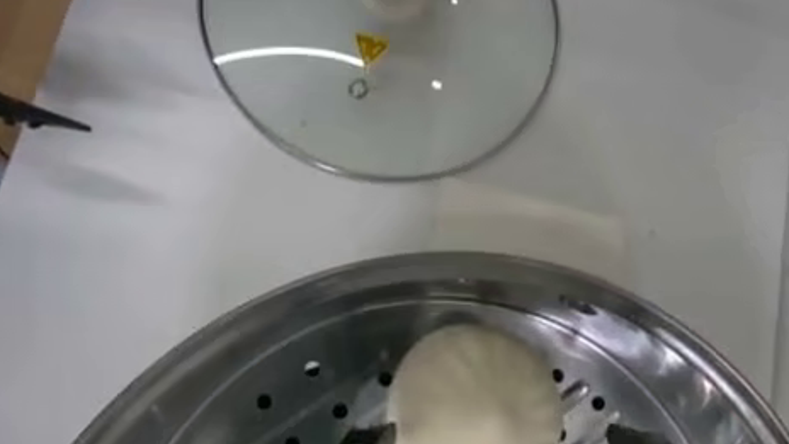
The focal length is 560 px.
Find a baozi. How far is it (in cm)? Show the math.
Position in the image: (471, 405)
Opposite edges: (388, 404), (561, 404)
Span in the image = 561 - 388 = 173 px
True span: about 7.2 cm
Depth = focal length * true span / span in the image = 560 * 7.2 / 173 = 23.3 cm
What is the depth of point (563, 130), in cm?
46.5
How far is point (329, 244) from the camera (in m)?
0.414
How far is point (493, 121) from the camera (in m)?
0.450
